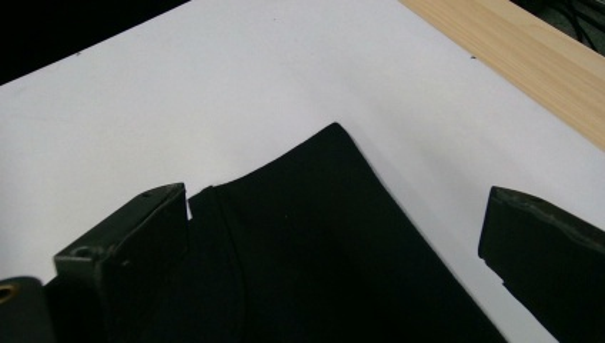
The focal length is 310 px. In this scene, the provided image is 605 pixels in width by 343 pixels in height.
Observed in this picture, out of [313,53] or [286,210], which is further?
[313,53]

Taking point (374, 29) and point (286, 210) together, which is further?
point (374, 29)

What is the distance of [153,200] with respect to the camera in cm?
7.5

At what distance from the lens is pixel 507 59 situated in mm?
247

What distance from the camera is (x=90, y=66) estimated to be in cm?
26.3

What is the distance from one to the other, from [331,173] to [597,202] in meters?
0.145

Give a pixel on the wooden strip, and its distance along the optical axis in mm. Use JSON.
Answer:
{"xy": [527, 57], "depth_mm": 246}

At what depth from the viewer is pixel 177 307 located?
6.41 inches

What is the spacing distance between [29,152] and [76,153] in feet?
0.127

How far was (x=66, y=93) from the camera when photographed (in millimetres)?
251

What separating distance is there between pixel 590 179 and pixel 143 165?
0.273 m

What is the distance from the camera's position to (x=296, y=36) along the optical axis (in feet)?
0.827

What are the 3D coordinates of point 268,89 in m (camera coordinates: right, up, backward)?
(-0.024, 0.061, -0.229)

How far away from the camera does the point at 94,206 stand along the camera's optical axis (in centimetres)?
20.0

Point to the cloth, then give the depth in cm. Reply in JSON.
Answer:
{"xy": [321, 236], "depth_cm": 17.4}

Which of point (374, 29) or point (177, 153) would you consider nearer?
point (177, 153)

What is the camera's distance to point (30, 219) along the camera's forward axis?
0.200 m

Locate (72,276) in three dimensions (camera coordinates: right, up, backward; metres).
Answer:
(-0.040, -0.018, -0.054)

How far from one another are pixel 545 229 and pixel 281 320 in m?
0.125
